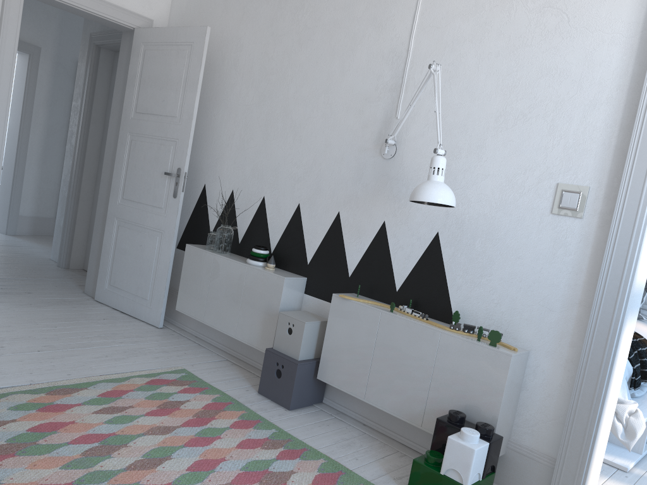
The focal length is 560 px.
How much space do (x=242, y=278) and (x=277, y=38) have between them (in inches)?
59.5

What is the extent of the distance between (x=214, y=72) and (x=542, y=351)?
2.85m

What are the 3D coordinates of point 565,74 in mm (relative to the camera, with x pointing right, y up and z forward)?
(1004, 714, 2320)

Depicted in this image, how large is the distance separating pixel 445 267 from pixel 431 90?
870 millimetres

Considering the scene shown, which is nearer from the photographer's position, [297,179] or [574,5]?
[574,5]

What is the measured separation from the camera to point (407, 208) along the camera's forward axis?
9.19 ft

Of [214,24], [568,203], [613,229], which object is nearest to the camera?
[613,229]

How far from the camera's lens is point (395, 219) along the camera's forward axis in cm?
285

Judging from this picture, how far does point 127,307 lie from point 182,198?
3.06 feet

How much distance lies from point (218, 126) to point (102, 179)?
116cm

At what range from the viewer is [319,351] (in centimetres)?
299

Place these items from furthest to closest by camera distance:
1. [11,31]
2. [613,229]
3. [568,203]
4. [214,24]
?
[214,24] → [11,31] → [568,203] → [613,229]

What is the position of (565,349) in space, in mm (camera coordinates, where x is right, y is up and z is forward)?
(979, -414, 2263)

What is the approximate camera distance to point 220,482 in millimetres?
2060

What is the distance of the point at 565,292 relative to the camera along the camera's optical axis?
227 centimetres

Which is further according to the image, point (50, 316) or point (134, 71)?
point (134, 71)

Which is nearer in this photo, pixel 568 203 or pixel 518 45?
pixel 568 203

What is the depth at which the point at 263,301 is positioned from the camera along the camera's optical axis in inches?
126

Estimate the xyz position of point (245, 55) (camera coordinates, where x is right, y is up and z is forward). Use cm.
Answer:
(-52, 127, 371)

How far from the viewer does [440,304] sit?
265cm

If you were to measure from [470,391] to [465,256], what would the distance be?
611mm

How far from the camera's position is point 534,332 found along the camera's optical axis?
2349 millimetres

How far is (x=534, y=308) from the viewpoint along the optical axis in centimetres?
235
